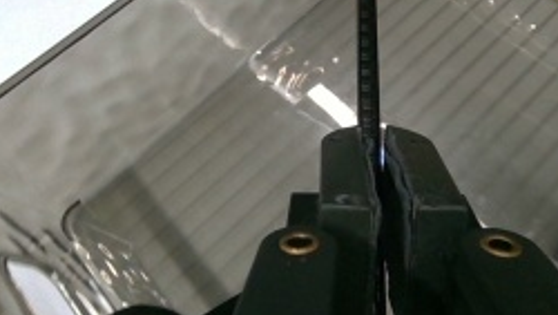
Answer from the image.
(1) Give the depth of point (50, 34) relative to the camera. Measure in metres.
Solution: 0.270 metres
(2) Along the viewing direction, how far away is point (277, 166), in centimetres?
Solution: 21.6 centimetres
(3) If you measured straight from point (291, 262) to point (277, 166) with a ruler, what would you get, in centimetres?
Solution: 15.1 centimetres
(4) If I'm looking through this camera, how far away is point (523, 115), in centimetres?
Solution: 20.2 centimetres
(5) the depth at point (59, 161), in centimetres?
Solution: 20.2 centimetres
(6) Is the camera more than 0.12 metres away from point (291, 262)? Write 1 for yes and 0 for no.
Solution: 0
